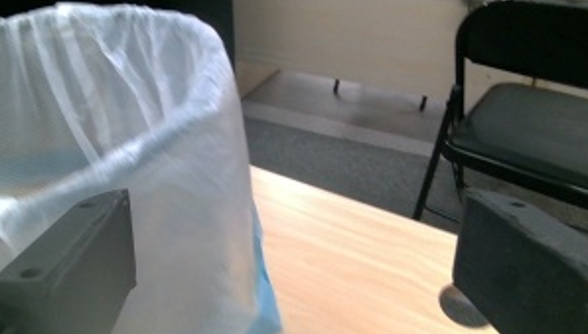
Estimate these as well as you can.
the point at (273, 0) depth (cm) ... 169
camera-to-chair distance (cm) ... 112
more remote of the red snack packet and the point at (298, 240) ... Not in the image.
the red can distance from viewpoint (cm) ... Not in this picture.
